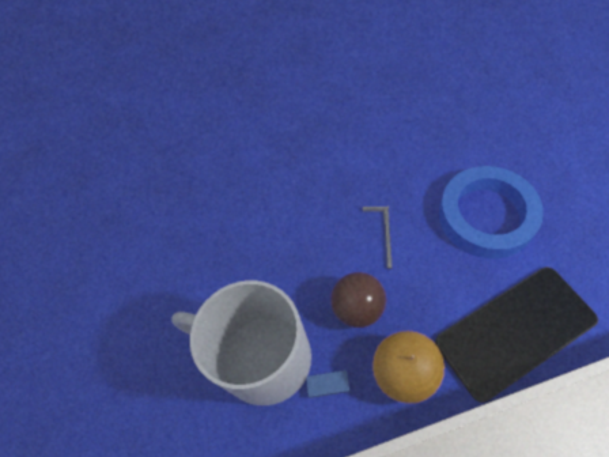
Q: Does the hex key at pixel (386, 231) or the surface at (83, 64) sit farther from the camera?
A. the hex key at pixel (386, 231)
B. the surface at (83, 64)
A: B
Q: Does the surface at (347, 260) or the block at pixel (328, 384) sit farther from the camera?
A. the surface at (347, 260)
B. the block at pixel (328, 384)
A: A
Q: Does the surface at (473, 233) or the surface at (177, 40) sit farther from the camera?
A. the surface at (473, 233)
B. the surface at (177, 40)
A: B
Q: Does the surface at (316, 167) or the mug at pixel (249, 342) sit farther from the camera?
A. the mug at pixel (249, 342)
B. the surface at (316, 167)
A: B
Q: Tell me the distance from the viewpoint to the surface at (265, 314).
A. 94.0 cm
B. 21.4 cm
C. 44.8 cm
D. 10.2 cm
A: C
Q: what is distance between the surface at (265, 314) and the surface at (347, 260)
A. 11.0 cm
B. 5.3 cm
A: A
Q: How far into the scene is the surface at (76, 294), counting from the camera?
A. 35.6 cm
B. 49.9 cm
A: B
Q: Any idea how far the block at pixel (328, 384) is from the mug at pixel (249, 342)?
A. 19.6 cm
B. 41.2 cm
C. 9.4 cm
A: C
